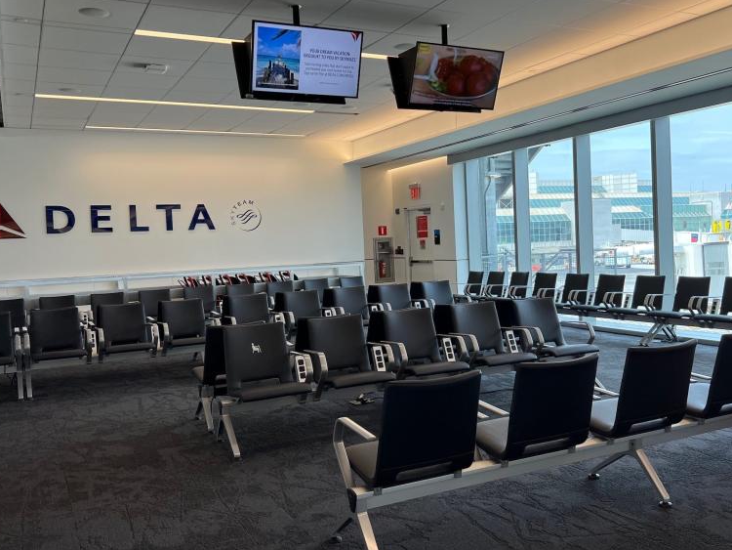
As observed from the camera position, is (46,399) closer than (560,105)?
Yes

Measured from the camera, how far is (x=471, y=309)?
5948 millimetres

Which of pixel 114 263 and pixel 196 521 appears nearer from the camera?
pixel 196 521

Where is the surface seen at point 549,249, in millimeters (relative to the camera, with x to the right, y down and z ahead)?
(3122, -432, 11545)

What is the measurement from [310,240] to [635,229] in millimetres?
5886

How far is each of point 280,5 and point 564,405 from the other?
4.24 metres

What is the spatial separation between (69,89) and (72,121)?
2137 mm

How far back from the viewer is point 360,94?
361 inches

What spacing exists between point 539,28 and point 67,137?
7.89m

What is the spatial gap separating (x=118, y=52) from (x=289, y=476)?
4836 millimetres

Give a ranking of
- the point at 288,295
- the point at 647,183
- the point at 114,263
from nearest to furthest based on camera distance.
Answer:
the point at 288,295 → the point at 647,183 → the point at 114,263

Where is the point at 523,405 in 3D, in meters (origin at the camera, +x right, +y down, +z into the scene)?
(0.71, 0.58, 3.07)

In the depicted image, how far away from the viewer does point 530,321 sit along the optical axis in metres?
6.20

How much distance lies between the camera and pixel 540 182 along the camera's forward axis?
1170cm

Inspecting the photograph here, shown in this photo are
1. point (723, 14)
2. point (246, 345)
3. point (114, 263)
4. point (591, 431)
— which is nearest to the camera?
point (591, 431)

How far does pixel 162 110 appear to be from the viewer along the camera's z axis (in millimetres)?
9841

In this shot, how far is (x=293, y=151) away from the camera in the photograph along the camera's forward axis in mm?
12805

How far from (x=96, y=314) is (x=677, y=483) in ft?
20.6

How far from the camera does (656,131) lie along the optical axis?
909 cm

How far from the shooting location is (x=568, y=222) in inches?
435

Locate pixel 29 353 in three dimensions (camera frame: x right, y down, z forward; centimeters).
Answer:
(-318, 74, 679)

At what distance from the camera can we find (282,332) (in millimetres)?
5175

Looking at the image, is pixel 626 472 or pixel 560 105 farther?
pixel 560 105
